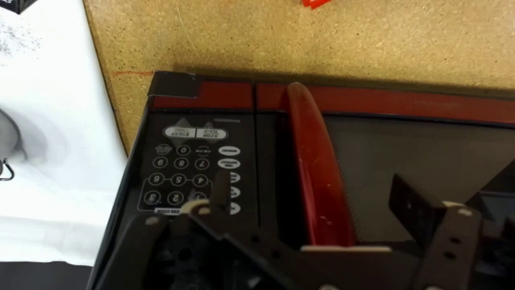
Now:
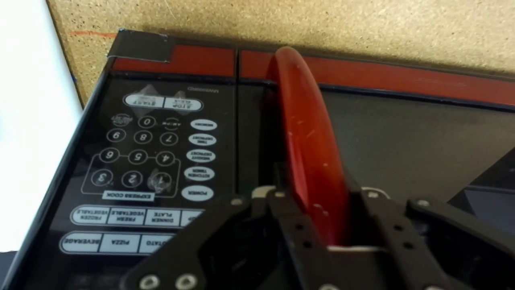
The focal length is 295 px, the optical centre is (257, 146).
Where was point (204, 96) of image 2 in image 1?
[228, 126]
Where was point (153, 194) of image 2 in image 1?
hidden
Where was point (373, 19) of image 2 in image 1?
[372, 51]
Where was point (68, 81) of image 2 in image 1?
[108, 112]
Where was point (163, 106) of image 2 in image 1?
[195, 136]
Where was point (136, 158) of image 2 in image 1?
[178, 180]
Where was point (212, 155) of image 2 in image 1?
[237, 176]
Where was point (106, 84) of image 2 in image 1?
[149, 119]
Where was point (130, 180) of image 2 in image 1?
[174, 199]
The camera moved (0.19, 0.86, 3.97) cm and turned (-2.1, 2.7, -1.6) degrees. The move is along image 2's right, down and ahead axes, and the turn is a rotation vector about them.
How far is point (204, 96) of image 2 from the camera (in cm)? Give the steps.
Same point in image 1: (228, 126)
Lens distortion: small
Corrected for the turn = (228, 126) rotated by (2.1, -2.7, 1.6) degrees = (215, 114)
Disparity in y = 114 − 96 = 18 px
Pixels from centre = 114 − 146 = -32 px
Depth = (focal length × move down − pixels from centre × move ahead) ÷ disparity = (295 × 0.86 − (-32) × 3.97) ÷ 18 = (253.7 − (-127.04)) ÷ 18 = 380.74 ÷ 18 = 21.2 cm
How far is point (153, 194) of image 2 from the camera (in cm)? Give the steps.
Same point in image 1: hidden, so can't triangulate
Estimated depth ≈ 15.8 cm
